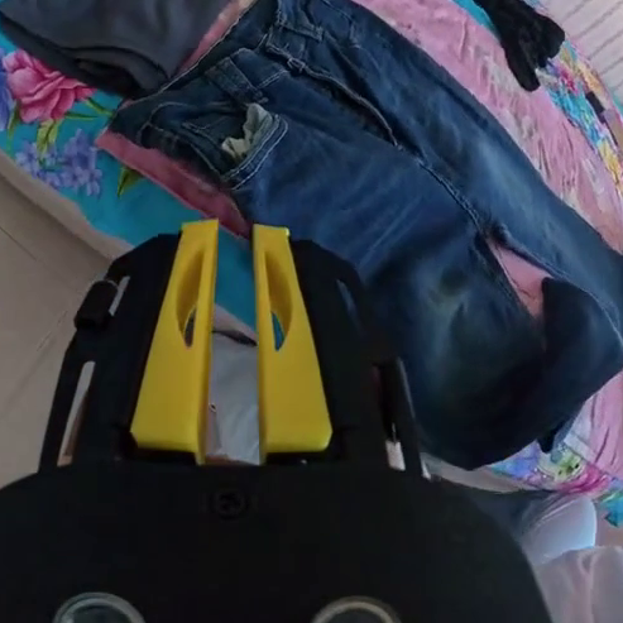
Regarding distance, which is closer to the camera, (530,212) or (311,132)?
(311,132)

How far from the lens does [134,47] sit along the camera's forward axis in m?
0.218

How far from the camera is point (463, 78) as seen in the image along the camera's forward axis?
0.498 meters

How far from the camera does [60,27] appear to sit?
0.204 metres

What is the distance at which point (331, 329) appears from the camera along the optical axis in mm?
88

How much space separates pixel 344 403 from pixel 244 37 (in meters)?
0.377

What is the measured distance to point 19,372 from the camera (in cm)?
62.1

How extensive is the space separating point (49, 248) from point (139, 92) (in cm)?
61.4

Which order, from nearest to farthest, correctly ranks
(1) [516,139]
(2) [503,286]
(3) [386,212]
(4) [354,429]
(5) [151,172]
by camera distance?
(4) [354,429] → (5) [151,172] → (3) [386,212] → (2) [503,286] → (1) [516,139]

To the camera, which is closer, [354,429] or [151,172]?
[354,429]

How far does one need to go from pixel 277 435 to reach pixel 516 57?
3.139 ft

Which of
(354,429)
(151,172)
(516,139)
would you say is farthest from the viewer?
(516,139)

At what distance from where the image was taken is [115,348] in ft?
0.241

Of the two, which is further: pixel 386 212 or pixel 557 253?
pixel 557 253

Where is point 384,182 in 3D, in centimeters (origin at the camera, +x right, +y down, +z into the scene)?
(7.5, -12.1, 33.0)

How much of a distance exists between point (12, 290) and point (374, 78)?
0.832 meters

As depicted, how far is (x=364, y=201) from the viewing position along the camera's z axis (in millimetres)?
323

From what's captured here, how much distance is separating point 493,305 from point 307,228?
0.268 m

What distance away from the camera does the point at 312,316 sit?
9.0 cm

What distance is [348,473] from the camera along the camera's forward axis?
0.197 ft

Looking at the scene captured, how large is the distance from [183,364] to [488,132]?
0.584 meters

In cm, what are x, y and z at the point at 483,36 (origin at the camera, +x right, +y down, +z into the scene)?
(42.6, -57.7, 60.0)

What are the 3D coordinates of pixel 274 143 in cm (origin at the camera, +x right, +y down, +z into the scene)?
(-2.9, -14.3, 28.1)
